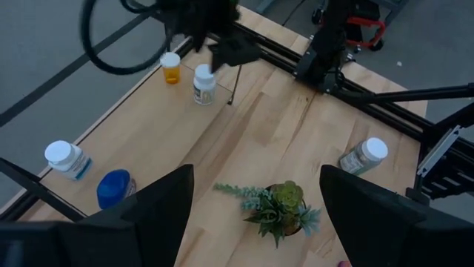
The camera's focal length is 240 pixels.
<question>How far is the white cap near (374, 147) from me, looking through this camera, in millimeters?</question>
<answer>The white cap near (374, 147) sits about 520 millimeters away.</answer>
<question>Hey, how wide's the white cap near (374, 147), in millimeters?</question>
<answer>Probably around 50 millimeters.</answer>
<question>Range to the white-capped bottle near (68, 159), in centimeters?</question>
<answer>Roughly 40 centimeters.</answer>
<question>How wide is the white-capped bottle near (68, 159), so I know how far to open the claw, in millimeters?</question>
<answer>Around 51 millimeters across.</answer>
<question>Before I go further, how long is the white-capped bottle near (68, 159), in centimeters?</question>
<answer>Around 8 centimeters long.</answer>
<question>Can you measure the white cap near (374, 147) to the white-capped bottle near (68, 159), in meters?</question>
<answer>Looks like 0.60 meters.</answer>
